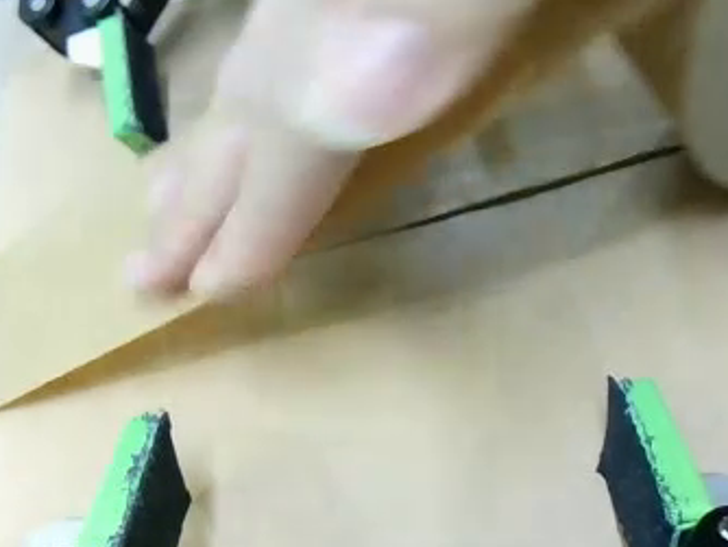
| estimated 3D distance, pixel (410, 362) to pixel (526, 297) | 2.9 cm |
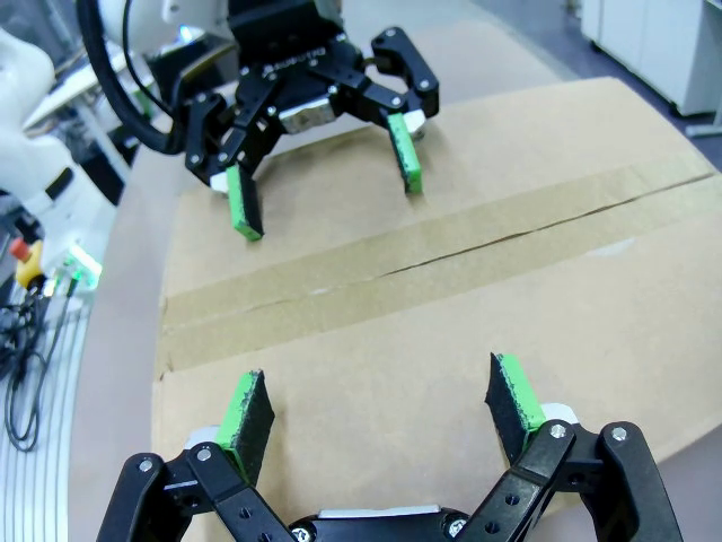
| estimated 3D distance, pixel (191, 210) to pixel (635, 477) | 27.2 cm |
